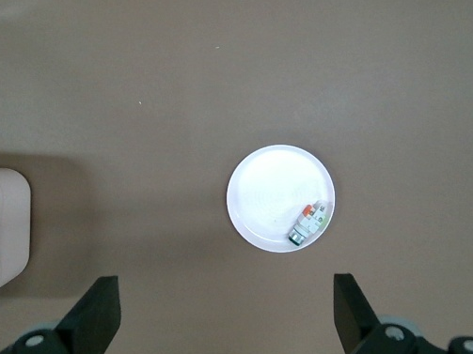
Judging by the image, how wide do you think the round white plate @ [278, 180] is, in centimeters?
Something like 18.4 cm.
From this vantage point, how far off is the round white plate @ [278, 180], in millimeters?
It's roughly 634 mm from the lens.
